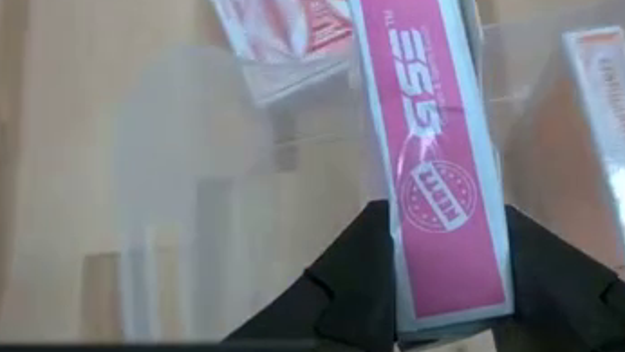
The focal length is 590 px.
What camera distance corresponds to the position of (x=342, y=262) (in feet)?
0.264

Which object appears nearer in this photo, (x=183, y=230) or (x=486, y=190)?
(x=486, y=190)

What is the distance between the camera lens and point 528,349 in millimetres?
78

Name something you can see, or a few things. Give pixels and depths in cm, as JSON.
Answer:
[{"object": "pink card box", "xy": [434, 161], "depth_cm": 8.8}]

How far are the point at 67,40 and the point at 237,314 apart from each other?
14.5cm

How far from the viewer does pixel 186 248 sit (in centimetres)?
24.2

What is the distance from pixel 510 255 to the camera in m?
0.084

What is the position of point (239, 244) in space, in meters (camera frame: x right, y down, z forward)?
(-0.028, 0.026, 0.238)

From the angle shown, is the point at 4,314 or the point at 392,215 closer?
the point at 392,215

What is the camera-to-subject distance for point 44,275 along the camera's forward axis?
249 mm

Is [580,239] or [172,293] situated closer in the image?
[580,239]

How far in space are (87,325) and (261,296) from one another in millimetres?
67

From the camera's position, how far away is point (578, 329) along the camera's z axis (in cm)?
6.1

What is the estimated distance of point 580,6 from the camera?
0.237 meters

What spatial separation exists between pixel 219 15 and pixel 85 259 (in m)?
0.110

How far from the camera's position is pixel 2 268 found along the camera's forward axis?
252 mm

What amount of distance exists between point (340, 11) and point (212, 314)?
0.128 m

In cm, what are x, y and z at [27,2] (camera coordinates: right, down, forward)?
(-13.0, -8.0, 28.2)
